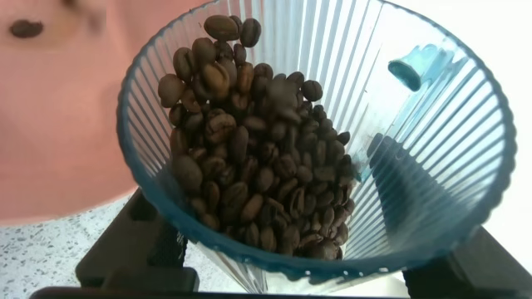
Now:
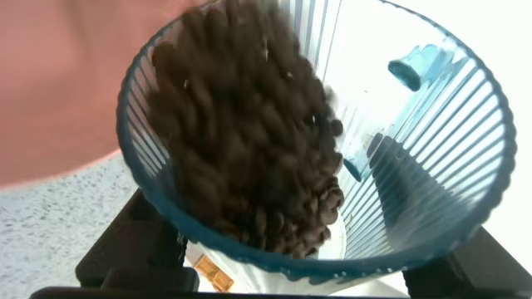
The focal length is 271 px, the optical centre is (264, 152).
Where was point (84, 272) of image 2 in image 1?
on the gripper
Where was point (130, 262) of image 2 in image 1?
on the gripper
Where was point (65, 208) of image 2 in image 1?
hidden
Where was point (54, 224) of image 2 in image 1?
hidden
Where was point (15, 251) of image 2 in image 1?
hidden
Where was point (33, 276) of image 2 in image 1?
hidden
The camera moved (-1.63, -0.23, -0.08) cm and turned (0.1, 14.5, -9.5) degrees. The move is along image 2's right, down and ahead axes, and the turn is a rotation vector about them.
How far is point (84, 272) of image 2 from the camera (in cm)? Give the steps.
In image 1: it moves with the camera, so can't triangulate
Depth ≈ 6.5 cm
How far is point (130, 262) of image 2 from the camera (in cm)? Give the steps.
In image 1: it moves with the camera, so can't triangulate
Depth ≈ 6.7 cm
